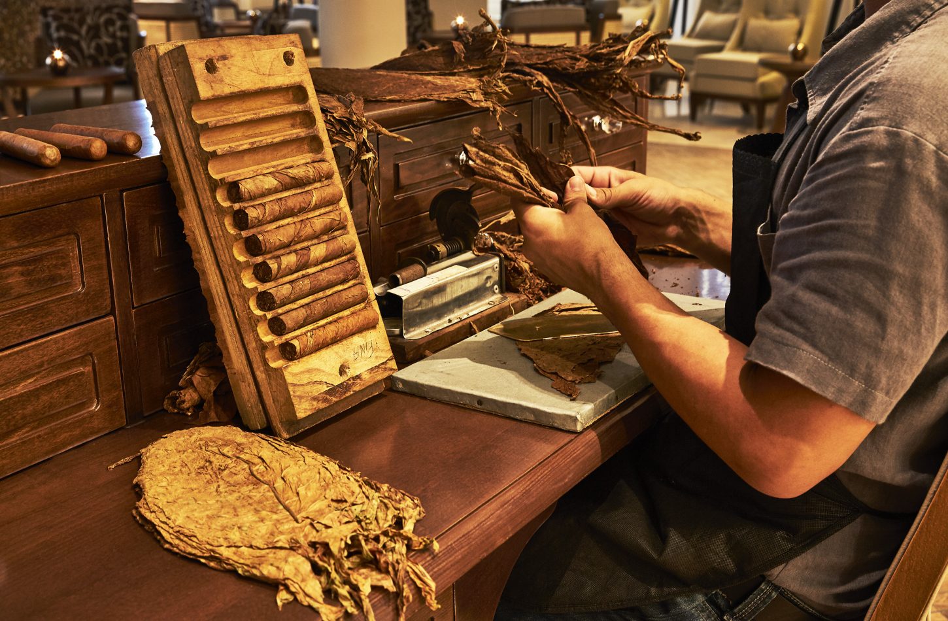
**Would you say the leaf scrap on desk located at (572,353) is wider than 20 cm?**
no

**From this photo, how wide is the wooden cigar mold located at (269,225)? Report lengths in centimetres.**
16 cm

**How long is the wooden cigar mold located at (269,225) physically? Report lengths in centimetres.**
40 cm

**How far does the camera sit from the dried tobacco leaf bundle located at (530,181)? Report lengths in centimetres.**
157 cm

